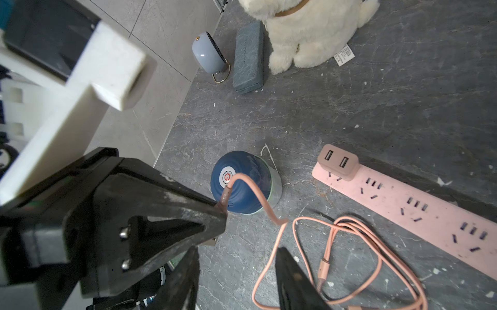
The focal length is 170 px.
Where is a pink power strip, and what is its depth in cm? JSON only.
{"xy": [375, 191], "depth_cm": 21.9}
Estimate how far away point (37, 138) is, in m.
0.07
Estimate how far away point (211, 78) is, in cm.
50.4
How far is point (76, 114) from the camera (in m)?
0.08
